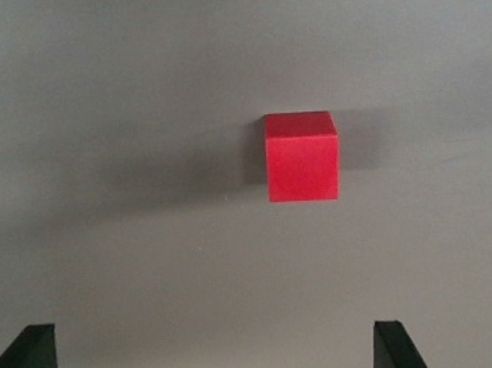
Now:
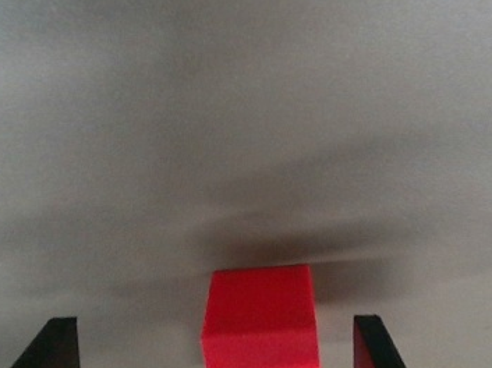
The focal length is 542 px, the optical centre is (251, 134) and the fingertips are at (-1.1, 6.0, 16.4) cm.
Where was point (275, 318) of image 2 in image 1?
[311, 131]
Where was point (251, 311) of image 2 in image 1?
[295, 128]
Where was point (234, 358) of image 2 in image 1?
[285, 153]
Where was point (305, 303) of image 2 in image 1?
[330, 126]
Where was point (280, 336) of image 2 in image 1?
[315, 139]
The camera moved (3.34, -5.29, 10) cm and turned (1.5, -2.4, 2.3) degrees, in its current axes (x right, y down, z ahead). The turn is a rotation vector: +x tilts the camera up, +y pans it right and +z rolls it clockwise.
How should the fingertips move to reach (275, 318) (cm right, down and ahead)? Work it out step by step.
In image 1: (311, 131)
Lens distortion: small
Without the rotation = (311, 131) rotated by (-1.5, 2.4, -2.3) degrees = (334, 142)
Shift in y = 142 - 318 = -176 px
Pixels from centre = 142 - 134 = 8 px
Depth = (focal length × move down - pixels from centre × move ahead) / shift = (542 × (-5.29) - 8 × 10) / (-176) = (-2867.18 - 80) / (-176) = -2947.18 / (-176) = 16.7 cm
Right of the camera = (x - centre x) × depth / focal length = (275 - 251) × 16.7 / 542 = 0.7 cm
Down from the camera = (y - centre y) × depth / focal length = (318 - 134) × 16.7 / 542 = 5.7 cm
From the fingertips = (right, down, depth) - fingertips = (0.7, 5.7, 16.7) - (-1.1, 6.0, 16.4) = (1.8, -0.3, 0.3) cm
Would closing now pinch that exact spot? yes
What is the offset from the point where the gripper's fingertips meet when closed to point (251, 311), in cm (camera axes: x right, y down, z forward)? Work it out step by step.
In image 1: (295, 128)
Lens distortion: small
Without the rotation = (295, 128) rotated by (-1.5, 2.4, -2.3) degrees = (318, 140)
Shift in y = 140 - 311 = -171 px
Pixels from centre = 140 - 134 = 6 px
Depth = (focal length × move down - pixels from centre × move ahead) / shift = (542 × (-5.29) - 6 × 10) / (-171) = (-2867.18 - 60) / (-171) = -2927.18 / (-171) = 17.1 cm
Right of the camera = (x - centre x) × depth / focal length = (251 - 251) × 17.1 / 542 = 0.0 cm
Down from the camera = (y - centre y) × depth / focal length = (311 - 134) × 17.1 / 542 = 5.6 cm
From the fingertips = (right, down, depth) - fingertips = (0.0, 5.6, 17.1) - (-1.1, 6.0, 16.4) = (1.1, -0.4, 0.7) cm
Would closing now pinch that exact spot? maybe
